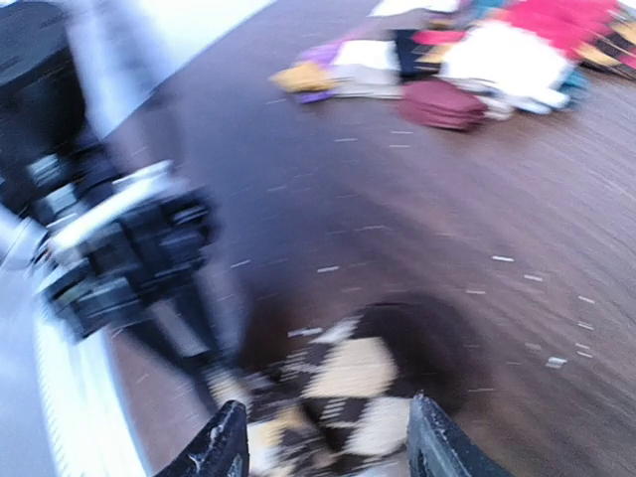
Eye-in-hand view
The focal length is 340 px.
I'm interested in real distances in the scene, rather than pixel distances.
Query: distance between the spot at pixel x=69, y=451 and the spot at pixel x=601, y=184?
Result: About 48.6 cm
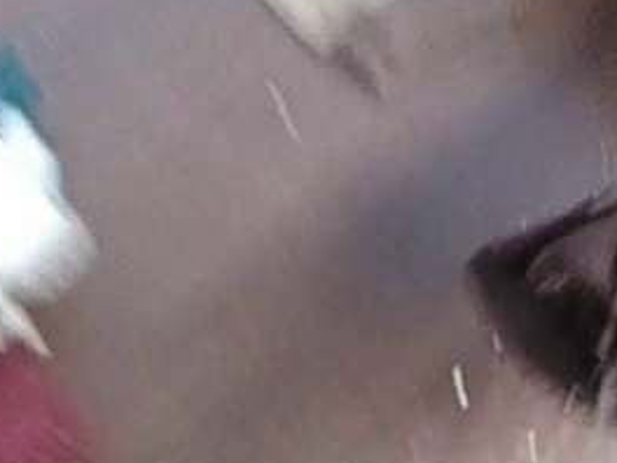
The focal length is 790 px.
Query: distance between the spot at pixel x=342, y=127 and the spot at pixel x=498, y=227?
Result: About 5.8 cm
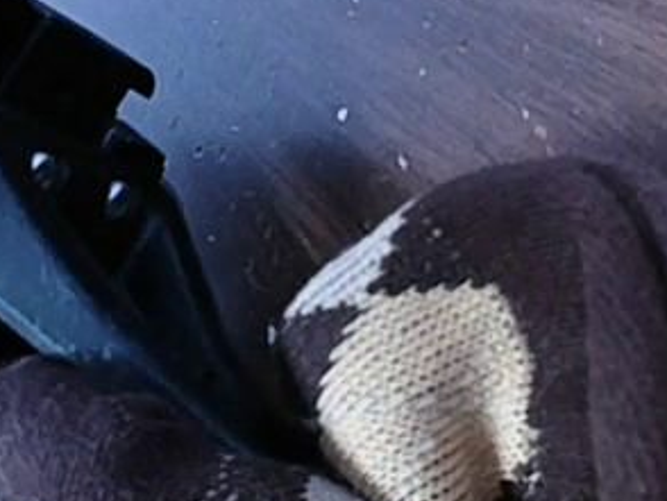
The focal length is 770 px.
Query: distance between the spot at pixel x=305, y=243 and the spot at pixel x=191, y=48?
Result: About 8.8 cm
